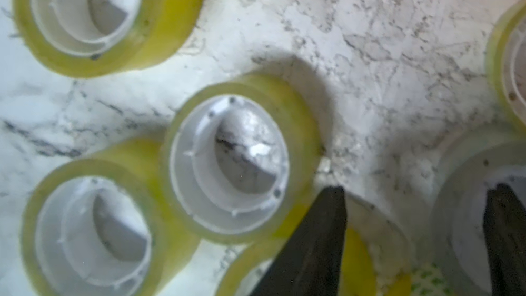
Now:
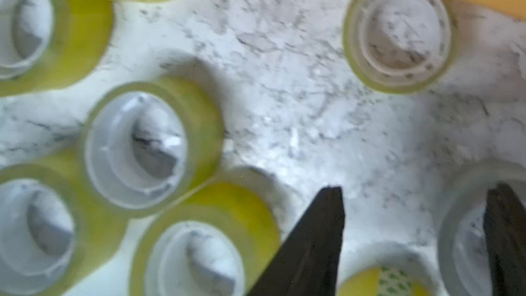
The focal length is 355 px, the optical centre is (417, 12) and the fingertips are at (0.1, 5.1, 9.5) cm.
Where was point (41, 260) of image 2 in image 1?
[108, 265]
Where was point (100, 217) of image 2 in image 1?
[178, 232]
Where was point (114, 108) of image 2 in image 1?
[203, 109]
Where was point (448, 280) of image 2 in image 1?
out of view
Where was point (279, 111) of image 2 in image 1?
[387, 133]
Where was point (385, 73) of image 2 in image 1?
out of view
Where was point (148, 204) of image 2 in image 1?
[237, 230]
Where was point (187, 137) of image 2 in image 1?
[287, 156]
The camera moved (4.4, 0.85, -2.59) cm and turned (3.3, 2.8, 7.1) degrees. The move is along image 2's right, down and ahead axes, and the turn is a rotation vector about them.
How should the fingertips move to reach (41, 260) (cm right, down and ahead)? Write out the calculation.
Match in image 1: (108, 265)
Lens distortion: small
Without the rotation = (108, 265) rotated by (-3.3, -2.8, -7.1) degrees = (99, 351)
Shift in y = 351 - 260 = 91 px
Pixels from centre = 351 - 12 = 339 px
Depth = (focal length * move down - pixels from centre * move ahead) / shift = (355 * 0.85 - 339 * (-2.59)) / 91 = (301.75 - (-878.01)) / 91 = 1179.76 / 91 = 13.0 cm
Right of the camera ≈ -13.8 cm
Down from the camera ≈ 8.5 cm
From the fingertips = (right, down, depth) - fingertips = (-13.8, 8.5, 13.0) - (0.1, 5.1, 9.5) = (-13.9, 3.4, 3.5) cm
If I closed now, would that point be between the fingertips? no
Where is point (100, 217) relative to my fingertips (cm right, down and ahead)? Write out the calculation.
Match in image 1: (178, 232)
Lens distortion: small
Without the rotation = (178, 232) rotated by (-3.3, -2.8, -7.1) degrees = (174, 301)
Shift in y = 301 - 217 = 84 px
Pixels from centre = 301 - 12 = 289 px
Depth = (focal length * move down - pixels from centre * move ahead) / shift = (355 * 0.85 - 289 * (-2.59)) / 84 = (301.75 - (-748.51)) / 84 = 1050.26 / 84 = 12.5 cm
Right of the camera ≈ -11.2 cm
Down from the camera ≈ 6.8 cm
From the fingertips = (right, down, depth) - fingertips = (-11.2, 6.8, 12.5) - (0.1, 5.1, 9.5) = (-11.3, 1.7, 3.0) cm
If I closed now, would that point be between the fingertips? no
